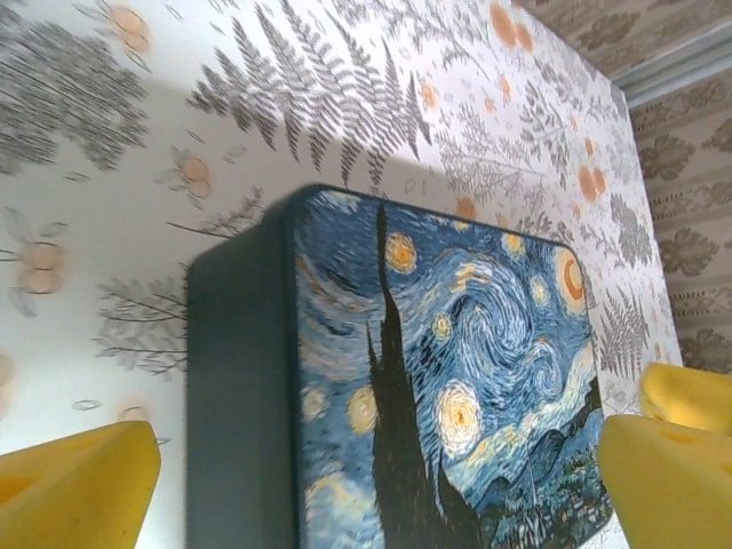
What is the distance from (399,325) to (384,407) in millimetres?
24

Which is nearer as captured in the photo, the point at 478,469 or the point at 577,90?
the point at 478,469

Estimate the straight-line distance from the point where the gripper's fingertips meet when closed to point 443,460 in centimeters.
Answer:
4.8

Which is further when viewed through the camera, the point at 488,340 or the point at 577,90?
the point at 577,90

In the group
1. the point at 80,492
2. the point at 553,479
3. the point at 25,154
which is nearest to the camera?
the point at 80,492

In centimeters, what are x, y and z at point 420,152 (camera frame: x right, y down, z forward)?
(3.1, -7.6, 27.7)

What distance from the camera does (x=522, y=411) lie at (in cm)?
16.5

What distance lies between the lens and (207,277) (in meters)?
0.147

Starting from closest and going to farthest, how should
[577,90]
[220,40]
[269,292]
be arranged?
[269,292], [220,40], [577,90]

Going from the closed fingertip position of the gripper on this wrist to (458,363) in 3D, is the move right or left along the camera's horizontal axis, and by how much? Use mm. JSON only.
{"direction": "right", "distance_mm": 27}

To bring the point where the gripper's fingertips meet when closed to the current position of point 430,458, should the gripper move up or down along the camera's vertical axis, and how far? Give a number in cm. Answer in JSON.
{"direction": "down", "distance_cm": 1.8}

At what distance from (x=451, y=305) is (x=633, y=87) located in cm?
67.8

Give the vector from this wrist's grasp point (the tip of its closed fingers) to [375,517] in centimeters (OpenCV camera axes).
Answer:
(0.0, 2.7, 1.8)

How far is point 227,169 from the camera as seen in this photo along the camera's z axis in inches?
7.29

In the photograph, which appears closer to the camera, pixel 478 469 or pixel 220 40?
pixel 478 469

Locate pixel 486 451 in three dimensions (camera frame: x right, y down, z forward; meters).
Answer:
(0.038, 0.058, 0.146)

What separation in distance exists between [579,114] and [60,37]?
487mm

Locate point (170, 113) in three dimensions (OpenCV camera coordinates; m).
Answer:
(-0.078, -0.063, 0.173)

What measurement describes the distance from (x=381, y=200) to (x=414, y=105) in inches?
6.86

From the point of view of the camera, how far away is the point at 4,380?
125 millimetres

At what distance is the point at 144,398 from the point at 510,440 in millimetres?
127

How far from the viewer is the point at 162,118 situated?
0.559 feet

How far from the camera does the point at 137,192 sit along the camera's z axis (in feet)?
0.522

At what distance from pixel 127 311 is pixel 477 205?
0.233m

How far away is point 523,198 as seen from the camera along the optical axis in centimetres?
36.0

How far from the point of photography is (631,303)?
487 mm

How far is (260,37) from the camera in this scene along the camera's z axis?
21.0 centimetres
